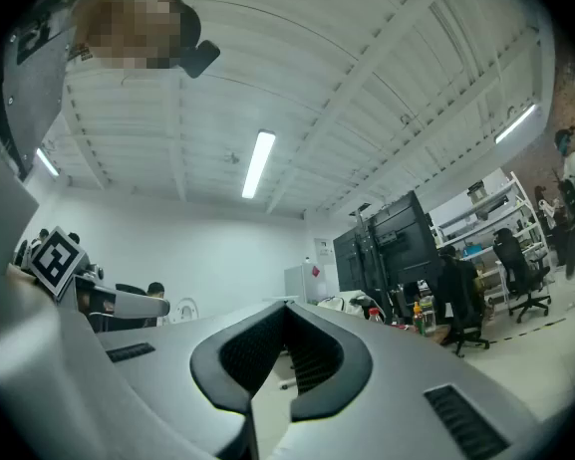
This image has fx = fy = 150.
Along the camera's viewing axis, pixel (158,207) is 2.4 meters out.
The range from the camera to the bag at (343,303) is 0.8 meters.
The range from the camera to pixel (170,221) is 2.4 meters.
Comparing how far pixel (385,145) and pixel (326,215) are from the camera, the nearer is pixel (385,145).
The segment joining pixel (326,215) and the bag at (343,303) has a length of 3.2 meters.
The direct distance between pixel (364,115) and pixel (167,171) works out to 3.2 meters.
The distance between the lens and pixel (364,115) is 1.6 meters.
